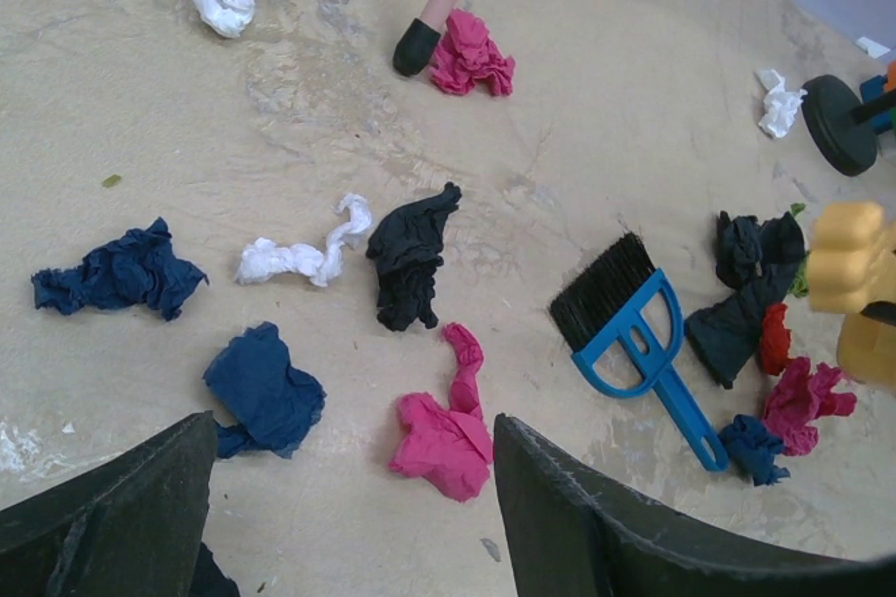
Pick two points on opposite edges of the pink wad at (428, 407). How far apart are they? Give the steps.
Physical size ~ 4.1 cm
Edges: (398, 403), (482, 416)
Size in pixels = sqrt((482 - 398)**2 + (416 - 403)**2) = 85 px
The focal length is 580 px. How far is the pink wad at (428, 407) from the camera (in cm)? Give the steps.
Distance = focal length * physical size / size in pixels = 580 * 4.1 / 85 = 28.0 cm
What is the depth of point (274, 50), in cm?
29.3
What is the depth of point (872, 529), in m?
0.44
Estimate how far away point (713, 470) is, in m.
0.37
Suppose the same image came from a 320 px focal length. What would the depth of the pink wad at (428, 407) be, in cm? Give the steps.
Distance = focal length * physical size / size in pixels = 320 * 4.1 / 85 = 15.4 cm
